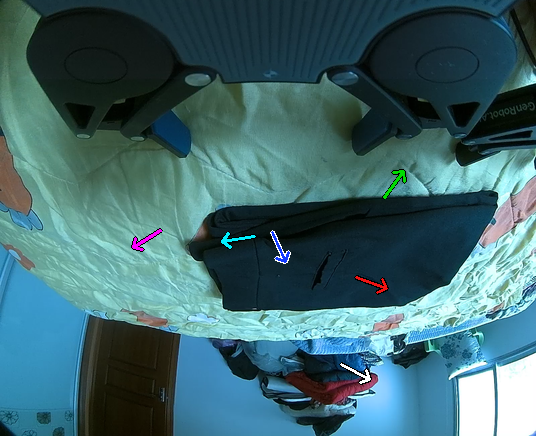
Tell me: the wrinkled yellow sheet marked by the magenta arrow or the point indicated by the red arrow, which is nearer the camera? wrinkled yellow sheet marked by the magenta arrow
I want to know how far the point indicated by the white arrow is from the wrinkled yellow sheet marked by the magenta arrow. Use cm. 206.9
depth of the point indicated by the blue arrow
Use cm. 20.5
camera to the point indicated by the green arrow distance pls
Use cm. 15.8
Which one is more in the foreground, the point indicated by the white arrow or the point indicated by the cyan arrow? point indicated by the cyan arrow
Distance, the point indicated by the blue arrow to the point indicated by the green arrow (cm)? 11.8
